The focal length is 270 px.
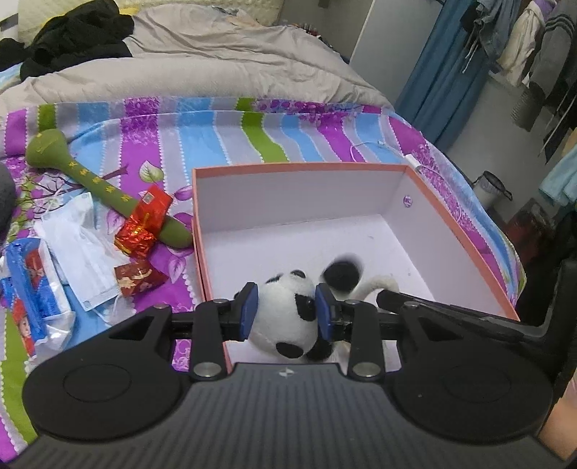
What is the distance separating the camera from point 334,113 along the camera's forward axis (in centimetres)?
63.2

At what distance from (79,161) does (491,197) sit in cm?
224.4

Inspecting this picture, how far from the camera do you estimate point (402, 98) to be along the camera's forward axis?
2.064 meters

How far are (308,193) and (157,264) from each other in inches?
9.02

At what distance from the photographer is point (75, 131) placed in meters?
0.410

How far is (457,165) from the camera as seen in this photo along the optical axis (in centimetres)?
198.1

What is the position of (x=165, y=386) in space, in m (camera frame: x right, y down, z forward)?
(-0.028, 0.037, 0.049)

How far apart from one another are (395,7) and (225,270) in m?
2.015

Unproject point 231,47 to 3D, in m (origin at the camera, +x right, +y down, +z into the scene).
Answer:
(-0.183, -0.582, 0.730)

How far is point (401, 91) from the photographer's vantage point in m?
2.049

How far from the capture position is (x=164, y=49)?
2.179 ft

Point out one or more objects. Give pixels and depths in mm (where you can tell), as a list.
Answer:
- face mask [87,260]: 272 mm
- open box [447,218]: 348 mm
- black-and-white plush panda [289,318]: 142 mm
- white cable [397,152]
- grey duvet [216,61]: 569 mm
- green padded stick [90,177]: 344 mm

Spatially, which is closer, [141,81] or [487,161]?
[141,81]

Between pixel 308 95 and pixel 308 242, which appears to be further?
pixel 308 95

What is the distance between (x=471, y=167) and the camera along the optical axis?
1.857 metres

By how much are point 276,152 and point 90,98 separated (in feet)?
1.414

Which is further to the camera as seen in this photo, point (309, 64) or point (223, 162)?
point (309, 64)

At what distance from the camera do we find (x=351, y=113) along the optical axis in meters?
0.651
